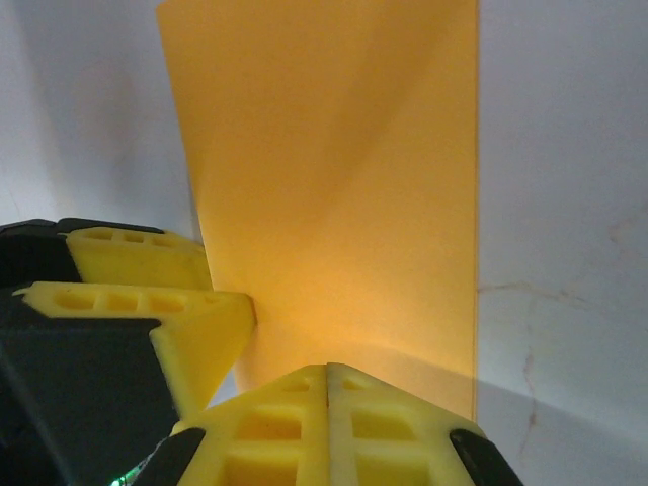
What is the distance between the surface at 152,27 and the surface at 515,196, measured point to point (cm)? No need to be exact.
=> Estimated: 14cm.
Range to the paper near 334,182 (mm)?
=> 112mm.
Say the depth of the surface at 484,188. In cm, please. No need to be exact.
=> Roughly 9cm from the viewpoint.
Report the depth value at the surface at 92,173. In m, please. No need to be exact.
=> 0.23m.
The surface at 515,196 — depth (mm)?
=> The camera is 82mm from the surface at 515,196.
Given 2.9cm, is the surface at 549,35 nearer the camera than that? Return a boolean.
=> False
